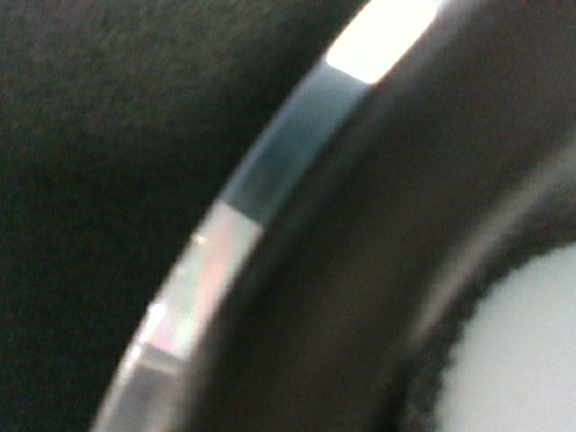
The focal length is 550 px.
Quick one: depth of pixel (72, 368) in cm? About 8.0 centimetres.
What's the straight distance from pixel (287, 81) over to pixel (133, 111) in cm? About 2.3 centimetres.
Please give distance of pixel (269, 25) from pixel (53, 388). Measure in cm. About 6.1 centimetres.
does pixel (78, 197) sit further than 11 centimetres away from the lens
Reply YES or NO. NO.
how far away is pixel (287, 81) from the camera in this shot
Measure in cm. About 8.0 centimetres.
